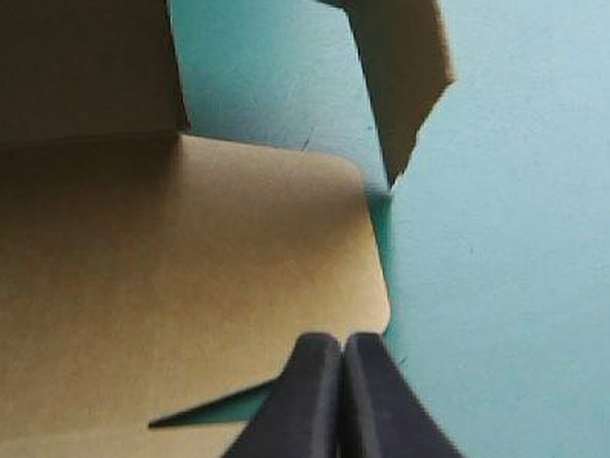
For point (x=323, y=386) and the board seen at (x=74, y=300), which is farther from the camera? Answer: The board seen at (x=74, y=300)
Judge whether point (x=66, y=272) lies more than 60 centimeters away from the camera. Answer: Nope
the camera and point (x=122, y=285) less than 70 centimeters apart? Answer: Yep
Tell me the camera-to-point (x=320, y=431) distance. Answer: 9.0 centimeters
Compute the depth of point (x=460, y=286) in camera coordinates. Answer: 33.7 centimeters
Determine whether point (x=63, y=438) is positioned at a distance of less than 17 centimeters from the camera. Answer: Nope
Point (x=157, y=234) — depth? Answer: 35.9 centimeters
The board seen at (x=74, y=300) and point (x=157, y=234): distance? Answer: 4.9 centimeters
